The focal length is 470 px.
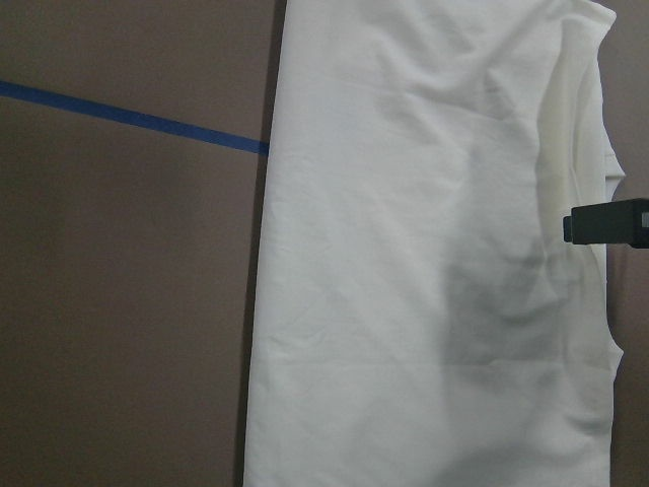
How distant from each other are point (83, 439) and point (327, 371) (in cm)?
16.8

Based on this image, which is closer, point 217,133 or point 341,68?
point 217,133

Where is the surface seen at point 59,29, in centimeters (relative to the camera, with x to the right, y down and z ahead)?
(-18.6, -15.1, 32.8)

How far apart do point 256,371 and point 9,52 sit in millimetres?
277

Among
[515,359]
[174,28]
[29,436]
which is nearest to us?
[29,436]

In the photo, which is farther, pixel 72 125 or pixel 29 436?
pixel 72 125

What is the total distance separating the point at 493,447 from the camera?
37.2 cm

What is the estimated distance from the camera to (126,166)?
33.0 centimetres

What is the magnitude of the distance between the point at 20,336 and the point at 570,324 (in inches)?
16.48

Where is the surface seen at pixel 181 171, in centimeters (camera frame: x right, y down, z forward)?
(-10.4, -5.3, 33.9)

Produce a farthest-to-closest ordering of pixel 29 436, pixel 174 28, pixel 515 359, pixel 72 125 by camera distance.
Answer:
pixel 515 359 → pixel 174 28 → pixel 72 125 → pixel 29 436

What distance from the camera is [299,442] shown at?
13.10 inches

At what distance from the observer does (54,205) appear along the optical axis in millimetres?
316

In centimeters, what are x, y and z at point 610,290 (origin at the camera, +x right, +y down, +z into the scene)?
(26.1, 4.1, 43.0)

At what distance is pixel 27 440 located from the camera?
0.299 metres

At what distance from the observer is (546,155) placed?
1.369 ft

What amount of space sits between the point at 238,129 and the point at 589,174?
1.014 ft

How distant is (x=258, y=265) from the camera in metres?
0.345

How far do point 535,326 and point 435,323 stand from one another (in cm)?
9.3

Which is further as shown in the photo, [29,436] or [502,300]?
[502,300]

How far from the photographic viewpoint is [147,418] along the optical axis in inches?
12.55

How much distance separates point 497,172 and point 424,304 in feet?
0.434

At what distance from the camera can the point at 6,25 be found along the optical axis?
320 millimetres
